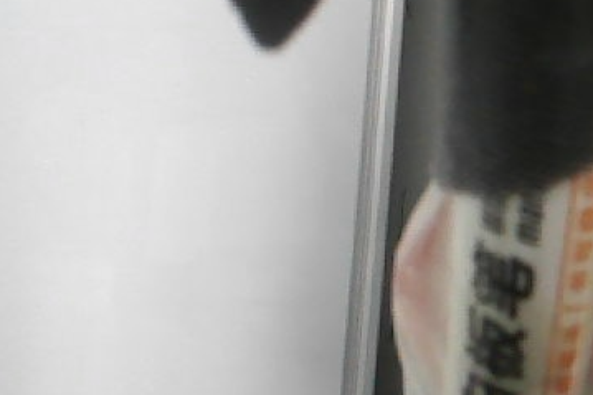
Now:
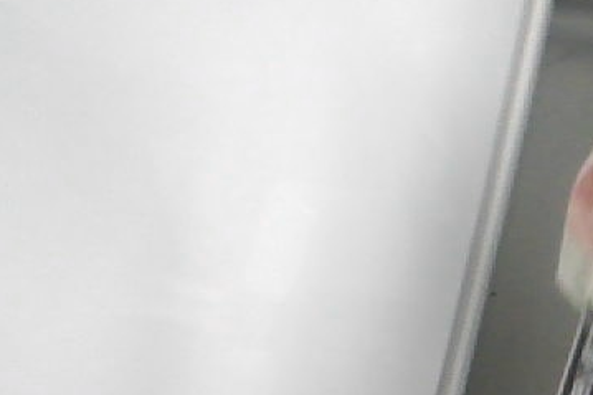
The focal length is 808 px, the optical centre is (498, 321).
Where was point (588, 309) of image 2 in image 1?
moved
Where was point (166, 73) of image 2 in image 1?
out of view
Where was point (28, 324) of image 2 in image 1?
out of view
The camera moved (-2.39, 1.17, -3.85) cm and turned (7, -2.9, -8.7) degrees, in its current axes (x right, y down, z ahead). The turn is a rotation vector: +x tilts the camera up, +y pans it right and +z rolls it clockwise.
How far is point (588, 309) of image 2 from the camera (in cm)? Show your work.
In image 1: it moved, so can't triangulate
Depth ≈ 14.8 cm
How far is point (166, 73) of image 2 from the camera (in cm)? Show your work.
In image 1: out of view, so can't triangulate
Depth ≈ 30.1 cm
